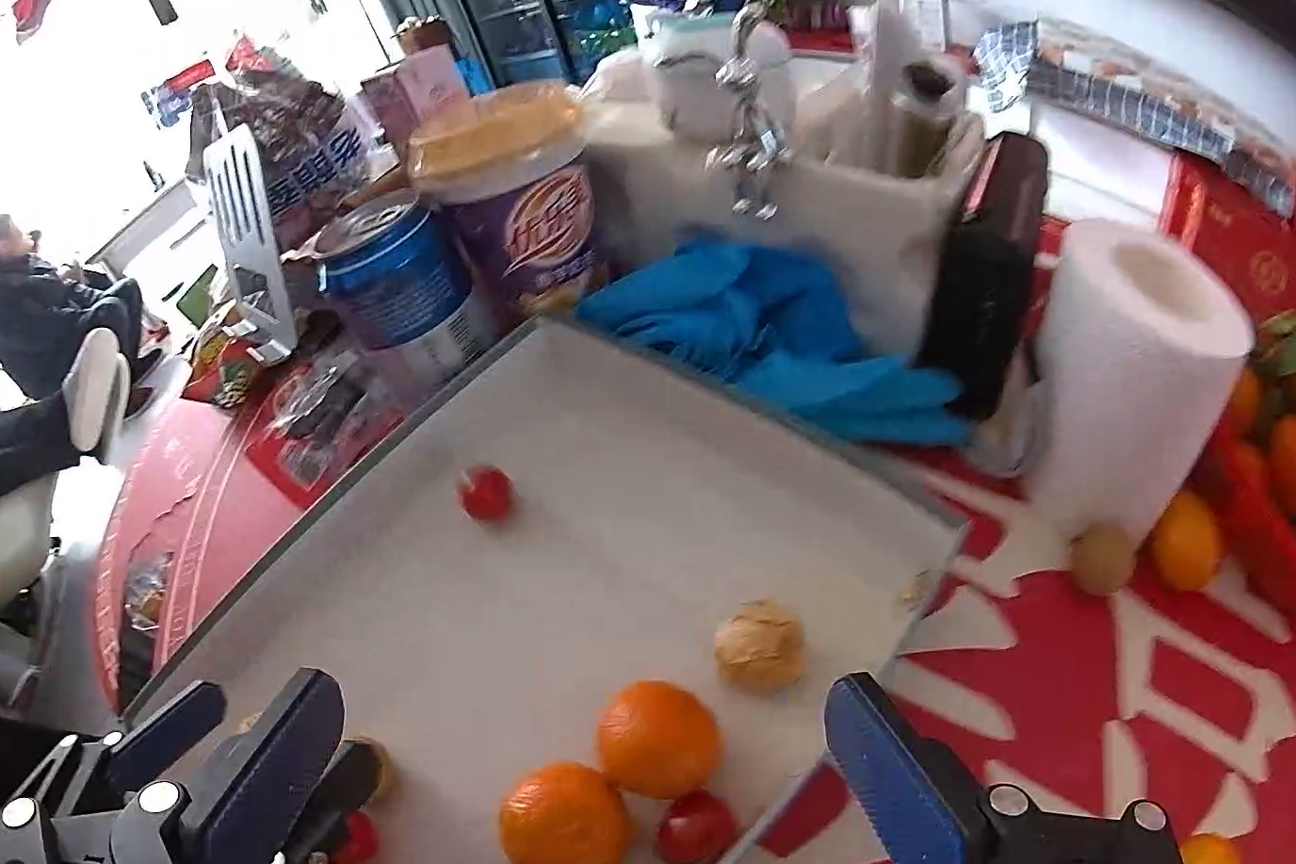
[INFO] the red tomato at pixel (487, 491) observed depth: 23.2 cm
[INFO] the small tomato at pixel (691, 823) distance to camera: 13.6 cm
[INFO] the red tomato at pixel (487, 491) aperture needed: 2.4 cm
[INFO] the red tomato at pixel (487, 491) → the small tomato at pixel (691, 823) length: 14.7 cm
